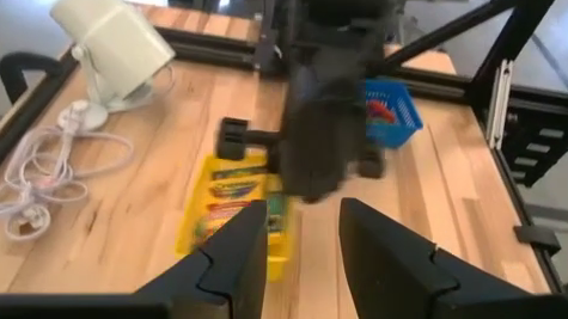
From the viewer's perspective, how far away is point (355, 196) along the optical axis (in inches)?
21.94

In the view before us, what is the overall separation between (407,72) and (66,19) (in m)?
0.591

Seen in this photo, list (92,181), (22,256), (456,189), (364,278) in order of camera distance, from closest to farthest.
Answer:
(364,278) → (22,256) → (92,181) → (456,189)

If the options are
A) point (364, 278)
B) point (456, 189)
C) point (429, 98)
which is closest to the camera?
point (364, 278)

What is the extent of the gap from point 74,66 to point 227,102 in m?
0.269

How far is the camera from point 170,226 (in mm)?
477

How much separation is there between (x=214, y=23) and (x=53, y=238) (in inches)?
21.64

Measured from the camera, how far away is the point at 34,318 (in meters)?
0.034

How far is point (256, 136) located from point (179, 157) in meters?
0.188

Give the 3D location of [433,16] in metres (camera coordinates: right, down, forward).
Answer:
(1.044, -1.004, 2.699)

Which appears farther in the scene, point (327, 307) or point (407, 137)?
point (407, 137)

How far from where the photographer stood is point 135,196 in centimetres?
49.9

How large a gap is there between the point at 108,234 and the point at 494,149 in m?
0.620

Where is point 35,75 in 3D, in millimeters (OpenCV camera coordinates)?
(-414, -139, 624)

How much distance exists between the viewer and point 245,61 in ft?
2.351

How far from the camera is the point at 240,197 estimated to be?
1.372 feet

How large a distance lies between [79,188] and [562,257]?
1.819 m

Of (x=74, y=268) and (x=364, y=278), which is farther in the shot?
(x=74, y=268)

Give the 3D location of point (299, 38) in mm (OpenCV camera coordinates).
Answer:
(12, -96, 306)

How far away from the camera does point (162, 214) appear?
1.599ft

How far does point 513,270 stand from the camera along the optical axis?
1.684ft

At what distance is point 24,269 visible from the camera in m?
0.413

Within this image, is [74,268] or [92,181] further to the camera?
[92,181]
